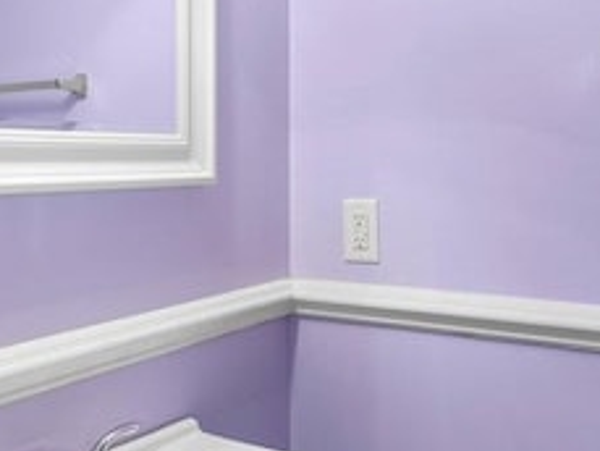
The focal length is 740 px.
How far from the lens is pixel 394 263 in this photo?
1343mm

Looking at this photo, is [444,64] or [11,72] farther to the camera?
[444,64]

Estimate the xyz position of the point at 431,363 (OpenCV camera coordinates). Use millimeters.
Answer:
(234, 238, 1306)

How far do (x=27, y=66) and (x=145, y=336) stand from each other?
41 cm

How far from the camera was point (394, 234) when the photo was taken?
1.34 meters

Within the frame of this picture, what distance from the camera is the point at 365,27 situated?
4.40 ft

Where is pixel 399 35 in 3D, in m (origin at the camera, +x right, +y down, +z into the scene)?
(0.18, -0.35, 1.30)

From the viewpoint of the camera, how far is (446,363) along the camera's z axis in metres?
1.29

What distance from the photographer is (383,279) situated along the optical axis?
4.45ft

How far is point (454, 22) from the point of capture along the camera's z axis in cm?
124

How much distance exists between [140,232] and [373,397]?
54cm

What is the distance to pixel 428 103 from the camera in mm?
1283

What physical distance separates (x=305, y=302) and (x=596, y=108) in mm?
632

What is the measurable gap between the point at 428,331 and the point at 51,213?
2.17ft

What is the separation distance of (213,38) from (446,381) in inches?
28.0

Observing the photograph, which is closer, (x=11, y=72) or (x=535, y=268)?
(x=11, y=72)

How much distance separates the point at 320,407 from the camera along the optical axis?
4.70ft

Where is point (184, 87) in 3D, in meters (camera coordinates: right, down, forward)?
(-0.18, -0.23, 1.20)

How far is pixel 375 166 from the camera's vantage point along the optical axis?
135 centimetres

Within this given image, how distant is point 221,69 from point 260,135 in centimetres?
15
